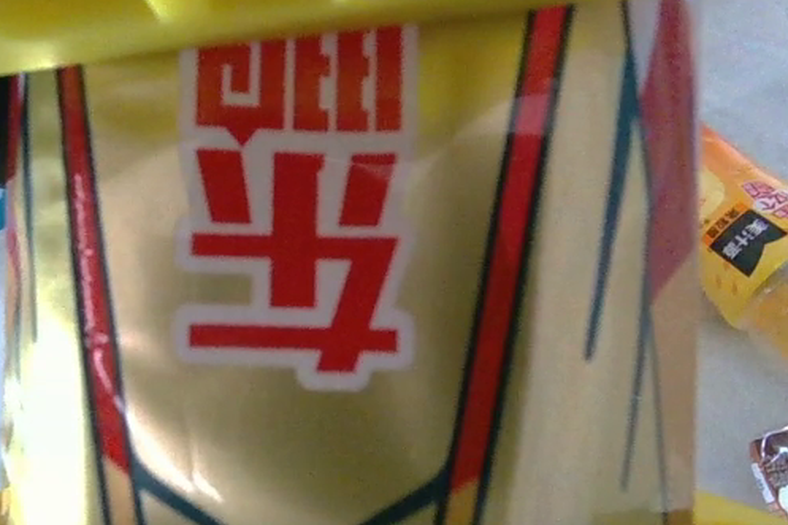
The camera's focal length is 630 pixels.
> wrist cam says up or down from the tool axis for the gold-label bottle at (294, 414)?
a. down
b. up
b.
> Tell me the sideways offset of the gold-label bottle at (294, 414) relative to the end effector.
0.3 centimeters to the left.
